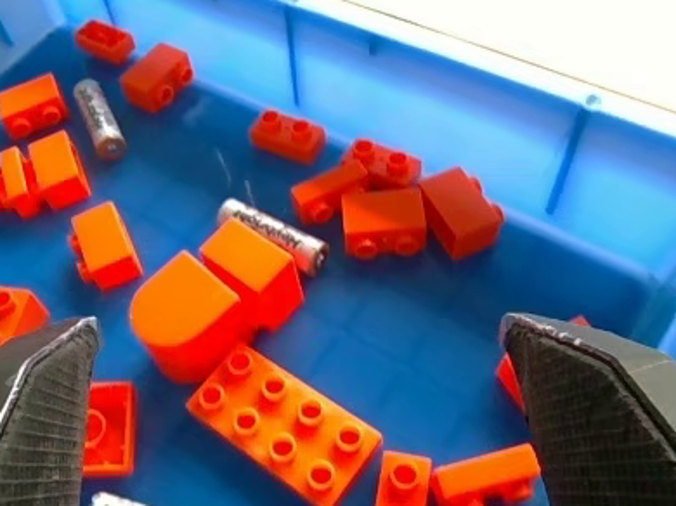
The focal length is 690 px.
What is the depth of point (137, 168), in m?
0.310
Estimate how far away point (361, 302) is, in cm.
25.2
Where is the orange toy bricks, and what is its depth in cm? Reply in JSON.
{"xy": [286, 425], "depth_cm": 22.2}
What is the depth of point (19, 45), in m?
0.364
